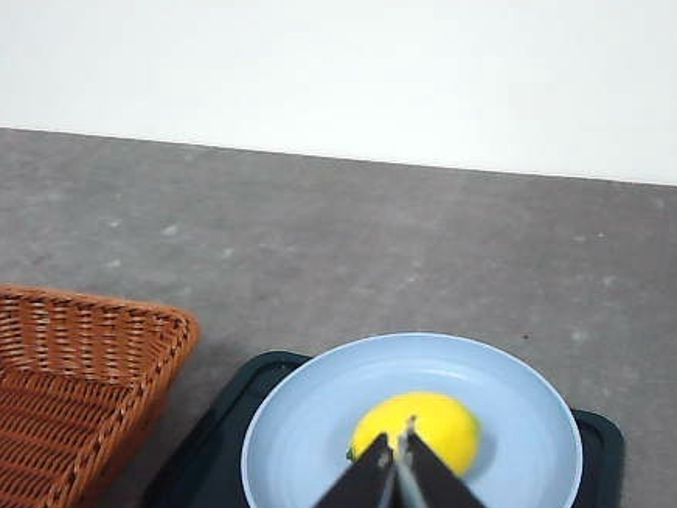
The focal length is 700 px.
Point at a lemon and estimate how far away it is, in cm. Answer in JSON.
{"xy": [447, 426], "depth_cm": 38.9}
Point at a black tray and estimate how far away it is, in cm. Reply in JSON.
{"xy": [194, 504], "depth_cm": 41.7}
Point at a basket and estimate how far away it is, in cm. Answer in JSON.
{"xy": [27, 392], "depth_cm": 49.8}
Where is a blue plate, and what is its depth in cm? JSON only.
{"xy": [524, 474], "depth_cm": 41.8}
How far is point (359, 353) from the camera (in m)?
0.485
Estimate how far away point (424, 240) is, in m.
0.668
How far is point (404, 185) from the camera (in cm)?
76.5
